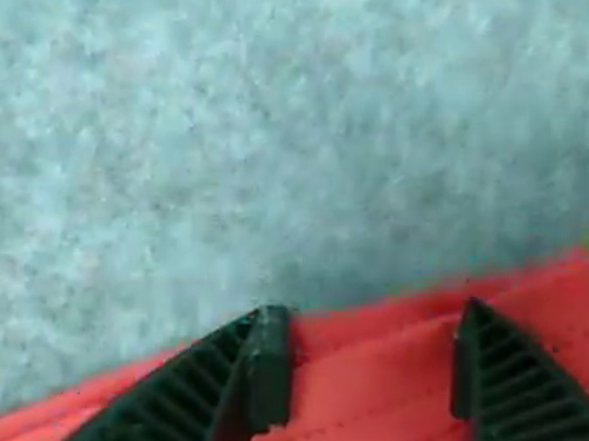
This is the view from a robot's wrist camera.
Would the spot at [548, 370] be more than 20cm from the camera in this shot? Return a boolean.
False
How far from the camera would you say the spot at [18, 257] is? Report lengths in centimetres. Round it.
12cm
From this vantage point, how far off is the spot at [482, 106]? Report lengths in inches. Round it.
5in
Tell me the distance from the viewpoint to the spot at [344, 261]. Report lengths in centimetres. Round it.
12cm
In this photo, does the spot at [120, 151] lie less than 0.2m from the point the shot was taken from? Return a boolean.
True
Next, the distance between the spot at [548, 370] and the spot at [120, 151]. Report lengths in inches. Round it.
3in
